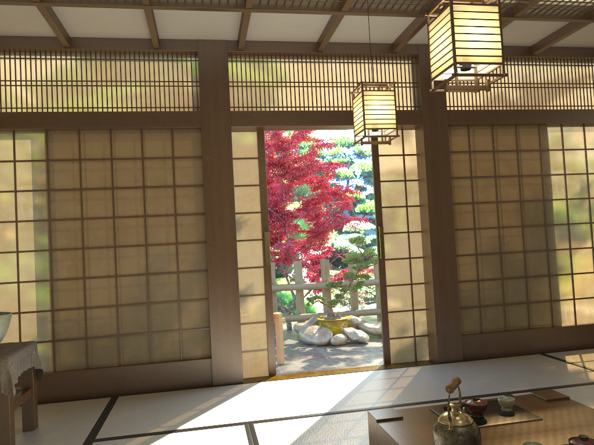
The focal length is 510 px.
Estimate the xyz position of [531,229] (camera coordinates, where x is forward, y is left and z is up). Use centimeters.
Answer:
(507, -231, -7)

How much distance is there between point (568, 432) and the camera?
212 centimetres

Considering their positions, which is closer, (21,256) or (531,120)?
(21,256)

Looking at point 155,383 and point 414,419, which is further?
point 155,383

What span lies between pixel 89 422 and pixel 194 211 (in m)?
1.83

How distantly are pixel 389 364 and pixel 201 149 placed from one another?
2.63 metres

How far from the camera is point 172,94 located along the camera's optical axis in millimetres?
4509

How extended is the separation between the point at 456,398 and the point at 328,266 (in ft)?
12.7

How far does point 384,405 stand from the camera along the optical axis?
3.61 m

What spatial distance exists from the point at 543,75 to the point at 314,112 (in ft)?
7.97

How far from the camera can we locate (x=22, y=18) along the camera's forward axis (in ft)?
12.9

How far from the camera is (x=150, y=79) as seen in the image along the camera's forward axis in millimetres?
4482

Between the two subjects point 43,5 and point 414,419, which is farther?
point 43,5

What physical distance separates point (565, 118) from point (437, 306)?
7.52 ft

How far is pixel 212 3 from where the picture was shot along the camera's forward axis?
12.2ft

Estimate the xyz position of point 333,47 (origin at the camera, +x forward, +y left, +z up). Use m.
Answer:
(4.70, -0.33, 1.60)

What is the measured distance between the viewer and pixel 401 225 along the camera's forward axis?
16.2 feet

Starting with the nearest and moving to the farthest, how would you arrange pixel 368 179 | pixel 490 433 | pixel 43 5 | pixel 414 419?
pixel 490 433
pixel 414 419
pixel 43 5
pixel 368 179

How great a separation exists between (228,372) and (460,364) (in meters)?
2.08

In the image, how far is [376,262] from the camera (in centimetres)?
678

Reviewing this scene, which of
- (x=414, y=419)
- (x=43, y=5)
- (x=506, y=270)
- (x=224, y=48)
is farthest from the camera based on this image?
(x=506, y=270)

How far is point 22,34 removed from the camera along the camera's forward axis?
13.8 feet

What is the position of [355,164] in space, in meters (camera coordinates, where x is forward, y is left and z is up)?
(11.29, -1.28, 1.27)
